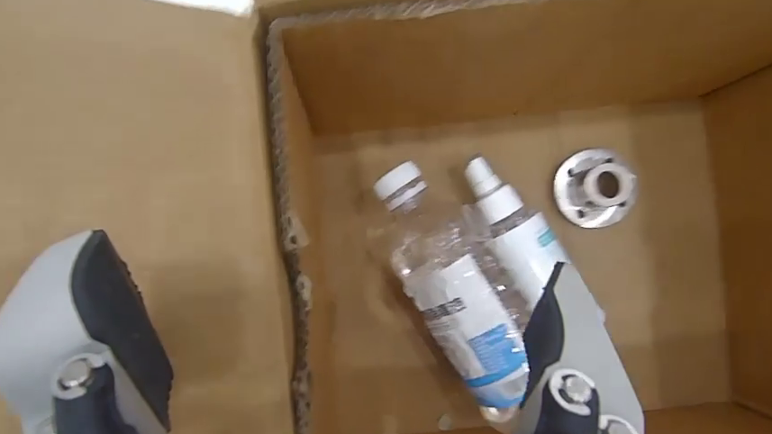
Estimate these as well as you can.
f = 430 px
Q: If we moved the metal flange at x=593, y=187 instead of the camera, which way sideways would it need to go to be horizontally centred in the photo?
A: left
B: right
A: A
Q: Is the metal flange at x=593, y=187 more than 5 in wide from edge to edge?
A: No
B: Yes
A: A
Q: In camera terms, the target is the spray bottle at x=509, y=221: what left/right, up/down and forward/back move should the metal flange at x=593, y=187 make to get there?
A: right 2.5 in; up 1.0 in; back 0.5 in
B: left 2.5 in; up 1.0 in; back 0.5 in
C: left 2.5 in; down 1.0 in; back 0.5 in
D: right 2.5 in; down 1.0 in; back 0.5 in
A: C
